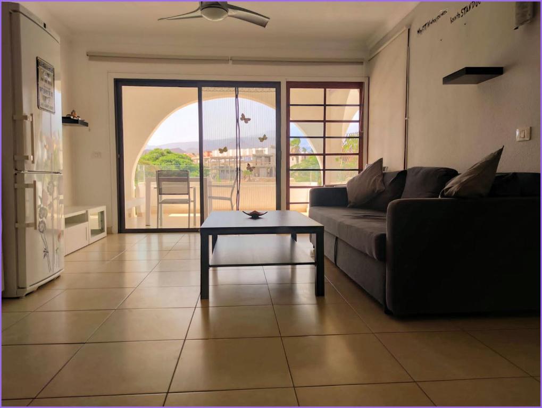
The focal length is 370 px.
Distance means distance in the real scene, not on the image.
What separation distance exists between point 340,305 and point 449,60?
245 cm

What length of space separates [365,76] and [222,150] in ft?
7.66

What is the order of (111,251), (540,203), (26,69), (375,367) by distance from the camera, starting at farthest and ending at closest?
(111,251)
(26,69)
(540,203)
(375,367)

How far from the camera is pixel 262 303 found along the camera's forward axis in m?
2.27

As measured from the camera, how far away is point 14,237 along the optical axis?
7.77ft

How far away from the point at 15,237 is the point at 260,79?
12.5 ft

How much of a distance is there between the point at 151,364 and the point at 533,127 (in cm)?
255

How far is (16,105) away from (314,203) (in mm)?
2761

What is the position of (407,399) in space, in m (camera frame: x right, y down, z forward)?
(0.46, 0.67, 1.25)

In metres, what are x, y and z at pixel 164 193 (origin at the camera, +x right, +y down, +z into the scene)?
(-1.64, -0.16, 5.67)

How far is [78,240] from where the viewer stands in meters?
4.01

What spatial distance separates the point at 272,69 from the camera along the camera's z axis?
526cm

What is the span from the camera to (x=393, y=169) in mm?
4449

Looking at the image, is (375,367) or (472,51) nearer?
(375,367)

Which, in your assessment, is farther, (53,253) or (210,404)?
(53,253)

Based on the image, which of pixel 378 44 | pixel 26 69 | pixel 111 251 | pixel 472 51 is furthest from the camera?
pixel 378 44

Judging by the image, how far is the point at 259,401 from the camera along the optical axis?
1.25 metres

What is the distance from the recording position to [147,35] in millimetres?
4965

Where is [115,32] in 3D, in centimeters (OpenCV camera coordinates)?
(-206, -227, 488)

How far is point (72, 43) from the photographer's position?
16.3 ft

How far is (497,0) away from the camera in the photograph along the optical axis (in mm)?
2615

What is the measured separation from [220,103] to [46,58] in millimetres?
2852
